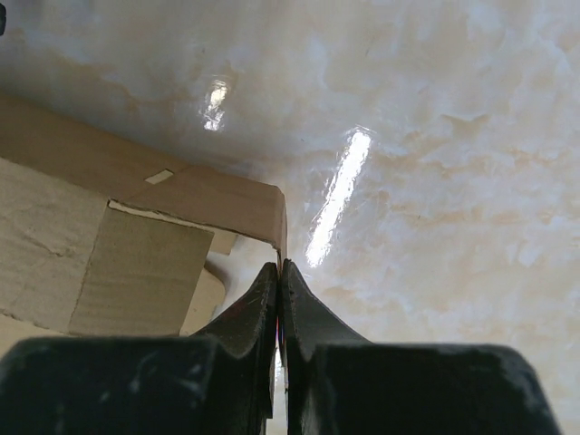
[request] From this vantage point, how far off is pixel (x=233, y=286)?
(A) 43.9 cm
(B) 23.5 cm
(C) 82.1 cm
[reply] B
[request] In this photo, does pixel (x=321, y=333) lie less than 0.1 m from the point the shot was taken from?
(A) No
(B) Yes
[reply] B
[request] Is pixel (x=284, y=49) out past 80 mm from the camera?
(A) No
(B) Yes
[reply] B
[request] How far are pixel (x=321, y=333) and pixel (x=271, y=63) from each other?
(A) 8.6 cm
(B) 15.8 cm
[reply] B
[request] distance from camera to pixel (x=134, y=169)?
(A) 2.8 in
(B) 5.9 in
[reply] B
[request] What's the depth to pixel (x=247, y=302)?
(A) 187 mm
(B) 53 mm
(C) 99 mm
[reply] C
